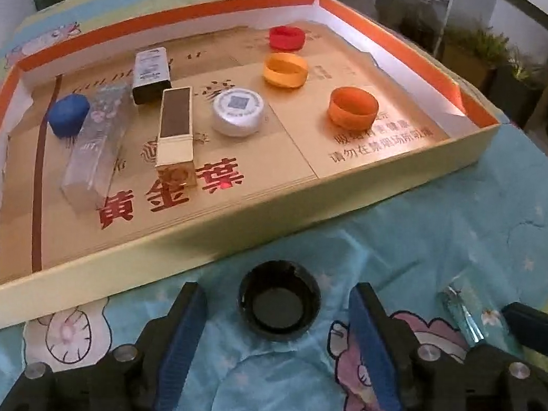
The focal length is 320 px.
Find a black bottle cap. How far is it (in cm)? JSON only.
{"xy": [279, 293], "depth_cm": 12.3}
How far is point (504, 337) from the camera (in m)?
0.107
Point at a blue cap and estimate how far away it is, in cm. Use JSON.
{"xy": [65, 117], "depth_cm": 15.9}
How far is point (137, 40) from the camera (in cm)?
23.7
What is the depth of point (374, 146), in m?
0.178
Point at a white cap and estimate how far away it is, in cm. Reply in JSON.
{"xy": [237, 108], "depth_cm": 16.9}
